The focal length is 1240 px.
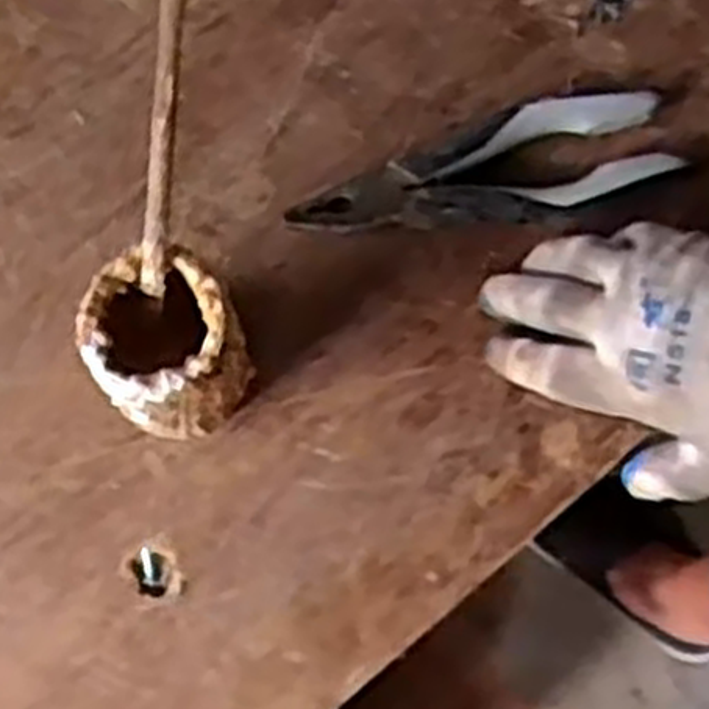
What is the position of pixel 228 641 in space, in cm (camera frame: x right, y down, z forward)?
(-5.6, 12.5, 56.5)

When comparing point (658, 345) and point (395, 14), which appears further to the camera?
point (395, 14)

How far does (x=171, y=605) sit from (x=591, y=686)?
2.471 feet

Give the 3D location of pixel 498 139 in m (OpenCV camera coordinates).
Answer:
(0.073, -0.108, 0.616)

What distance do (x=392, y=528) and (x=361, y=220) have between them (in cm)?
14.6

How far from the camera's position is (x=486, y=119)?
2.039ft

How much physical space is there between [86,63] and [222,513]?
23.8cm

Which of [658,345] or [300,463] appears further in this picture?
[300,463]

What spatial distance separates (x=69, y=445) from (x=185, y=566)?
0.08 metres

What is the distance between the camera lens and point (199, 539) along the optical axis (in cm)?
57.0

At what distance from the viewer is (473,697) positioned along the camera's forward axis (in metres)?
1.07

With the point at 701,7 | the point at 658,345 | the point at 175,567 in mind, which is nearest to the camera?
the point at 658,345

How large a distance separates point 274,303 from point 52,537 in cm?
15.0

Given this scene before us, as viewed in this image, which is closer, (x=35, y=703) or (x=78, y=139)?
(x=35, y=703)

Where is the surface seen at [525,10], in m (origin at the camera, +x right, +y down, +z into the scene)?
(0.090, -0.180, 0.636)

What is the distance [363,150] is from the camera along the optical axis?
622 mm

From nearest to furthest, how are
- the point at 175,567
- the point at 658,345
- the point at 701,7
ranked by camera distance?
the point at 658,345 < the point at 175,567 < the point at 701,7

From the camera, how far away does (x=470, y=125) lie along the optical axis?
62.2 centimetres

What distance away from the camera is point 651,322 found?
52.0 cm

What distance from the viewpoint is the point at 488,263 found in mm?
611

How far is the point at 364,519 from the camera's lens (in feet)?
1.90

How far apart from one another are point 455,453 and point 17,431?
0.20 m

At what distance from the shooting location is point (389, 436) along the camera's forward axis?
588 mm
